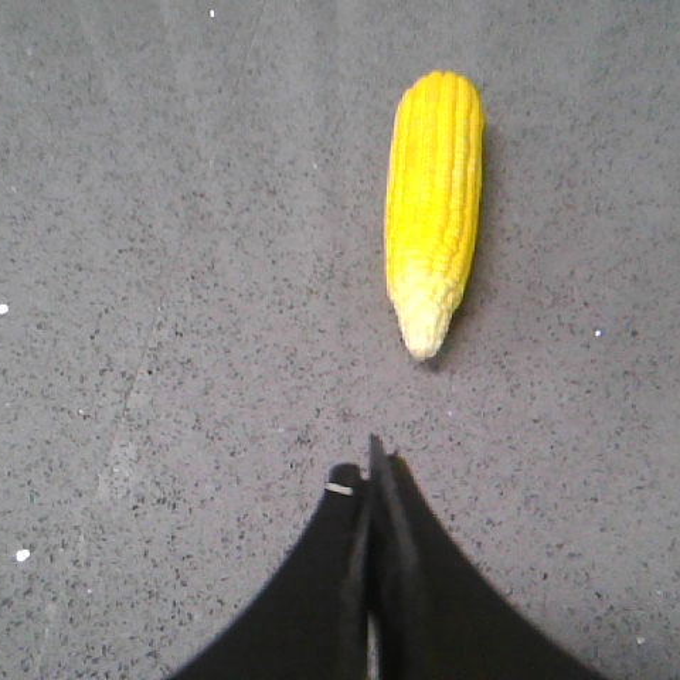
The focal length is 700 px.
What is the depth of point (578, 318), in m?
0.347
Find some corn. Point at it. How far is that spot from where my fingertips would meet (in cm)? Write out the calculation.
Where the fingertips would meet: at (377, 514), depth: about 11.7 cm
Corn: at (435, 156), depth: about 35.5 cm
Forward = object depth - fingertip depth = 35.5 - 11.7 = 23.8 cm
Right of the fingertips: about 3.6 cm
Down from the fingertips: about -11.7 cm
Distance = sqrt(forward^2 + right^2 + down^2) = sqrt(23.8^2 + 3.6^2 + (-11.7)^2) = 26.8 cm
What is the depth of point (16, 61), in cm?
48.7
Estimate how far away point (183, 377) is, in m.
0.329
